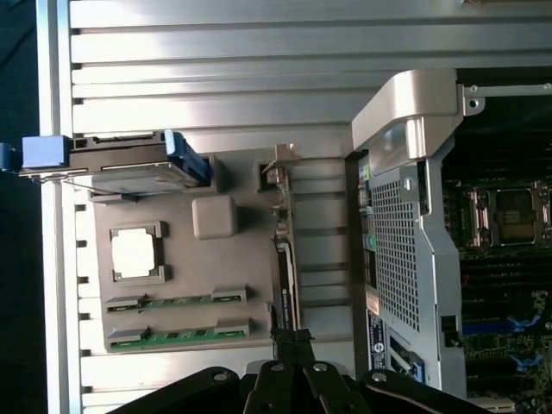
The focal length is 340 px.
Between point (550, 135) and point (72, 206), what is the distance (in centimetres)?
53.6

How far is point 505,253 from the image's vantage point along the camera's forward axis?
14.53 inches

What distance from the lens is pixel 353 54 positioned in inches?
15.23

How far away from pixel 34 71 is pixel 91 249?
1225 millimetres

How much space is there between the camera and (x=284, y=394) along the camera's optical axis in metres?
0.089

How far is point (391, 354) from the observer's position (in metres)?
0.346

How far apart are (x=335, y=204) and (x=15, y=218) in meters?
1.287

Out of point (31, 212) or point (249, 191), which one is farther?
point (31, 212)

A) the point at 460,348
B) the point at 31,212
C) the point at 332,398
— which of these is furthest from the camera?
the point at 31,212

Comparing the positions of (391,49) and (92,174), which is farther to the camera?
(391,49)

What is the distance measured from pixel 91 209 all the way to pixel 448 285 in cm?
35.2

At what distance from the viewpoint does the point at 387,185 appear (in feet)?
0.936

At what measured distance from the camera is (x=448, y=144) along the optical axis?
0.234m

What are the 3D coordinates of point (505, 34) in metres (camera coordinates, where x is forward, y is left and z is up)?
(0.392, -0.269, 0.206)

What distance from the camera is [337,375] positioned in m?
0.102

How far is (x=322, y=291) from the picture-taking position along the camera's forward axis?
37.5cm

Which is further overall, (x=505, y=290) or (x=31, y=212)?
(x=31, y=212)

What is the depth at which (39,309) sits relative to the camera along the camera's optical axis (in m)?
1.181

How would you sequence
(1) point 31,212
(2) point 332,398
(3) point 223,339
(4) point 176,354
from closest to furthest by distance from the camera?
(2) point 332,398 → (3) point 223,339 → (4) point 176,354 → (1) point 31,212

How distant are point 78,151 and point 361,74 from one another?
1.003ft

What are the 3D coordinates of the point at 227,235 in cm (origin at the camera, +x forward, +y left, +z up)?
(23.1, 3.3, -1.7)

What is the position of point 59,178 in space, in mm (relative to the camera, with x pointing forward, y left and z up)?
(234, 150, 22)

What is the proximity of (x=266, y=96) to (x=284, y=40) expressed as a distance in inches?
2.68
